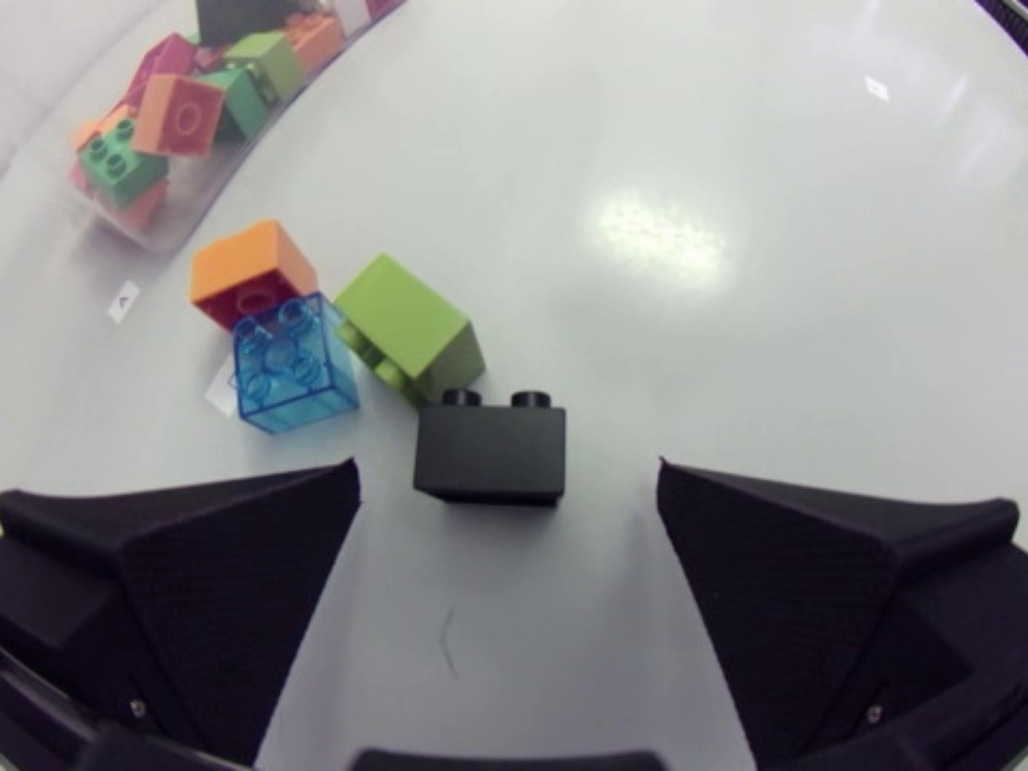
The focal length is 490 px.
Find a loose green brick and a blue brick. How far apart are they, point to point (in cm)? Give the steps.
Loose green brick: at (410, 322), depth: about 11.2 cm
Blue brick: at (294, 365), depth: about 12.4 cm
Offset in the image plane: about 3.7 cm
Depth offset = 12.4 - 11.2 = 1.2 cm
Total distance = sqrt(offset in the image plane^2 + depth offset^2) = sqrt(3.7^2 + 1.2^2) = 3.9 cm
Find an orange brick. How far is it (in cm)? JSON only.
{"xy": [253, 266], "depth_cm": 12.3}
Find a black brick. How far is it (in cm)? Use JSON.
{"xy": [489, 448], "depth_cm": 9.9}
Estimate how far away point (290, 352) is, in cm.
12.6
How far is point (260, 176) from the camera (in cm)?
18.1
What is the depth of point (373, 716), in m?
0.103
